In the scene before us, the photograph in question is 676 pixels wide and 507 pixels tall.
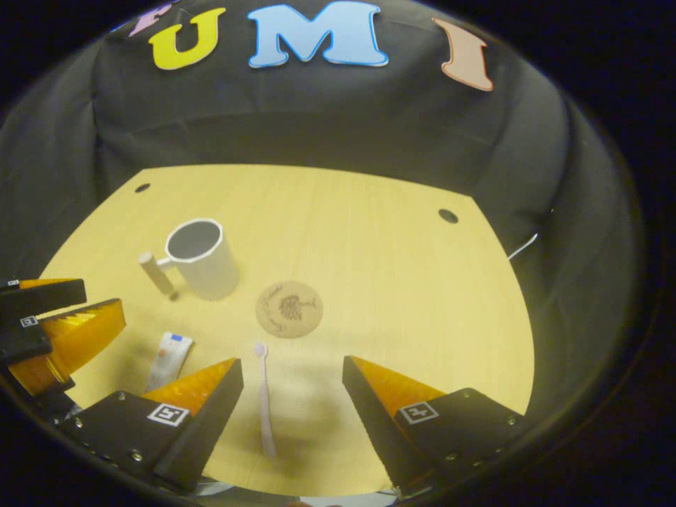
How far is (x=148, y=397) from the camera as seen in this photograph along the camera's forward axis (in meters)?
0.06

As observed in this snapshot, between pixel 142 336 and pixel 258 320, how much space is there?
0.19m

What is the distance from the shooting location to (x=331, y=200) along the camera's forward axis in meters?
0.53

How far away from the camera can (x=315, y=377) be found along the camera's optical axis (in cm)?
23.8

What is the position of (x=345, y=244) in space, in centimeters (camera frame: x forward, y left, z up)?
(41.9, -1.4, 1.8)

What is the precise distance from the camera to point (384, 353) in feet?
0.89

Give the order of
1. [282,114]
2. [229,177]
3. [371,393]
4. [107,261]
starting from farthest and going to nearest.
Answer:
[229,177], [282,114], [107,261], [371,393]

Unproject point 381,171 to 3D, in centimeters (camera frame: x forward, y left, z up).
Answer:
(61.5, -13.5, 26.9)

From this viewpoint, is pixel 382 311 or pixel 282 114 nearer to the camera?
pixel 382 311

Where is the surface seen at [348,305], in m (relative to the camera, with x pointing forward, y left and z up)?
(0.322, -0.017, -0.086)

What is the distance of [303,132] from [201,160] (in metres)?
0.37

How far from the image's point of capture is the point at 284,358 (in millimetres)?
252

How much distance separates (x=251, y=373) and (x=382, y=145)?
2.093 feet

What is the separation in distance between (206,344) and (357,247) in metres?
0.31

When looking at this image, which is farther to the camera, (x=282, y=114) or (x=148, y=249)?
(x=282, y=114)

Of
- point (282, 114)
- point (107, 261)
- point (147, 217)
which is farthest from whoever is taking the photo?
point (282, 114)

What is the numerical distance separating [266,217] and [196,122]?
0.46 m

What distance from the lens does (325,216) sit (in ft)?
1.57

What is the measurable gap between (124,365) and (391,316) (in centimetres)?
41.6

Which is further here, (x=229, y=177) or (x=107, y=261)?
(x=229, y=177)

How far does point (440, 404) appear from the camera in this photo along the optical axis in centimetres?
6.7

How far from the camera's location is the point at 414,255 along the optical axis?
41.6cm

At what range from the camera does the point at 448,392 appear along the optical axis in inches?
8.92
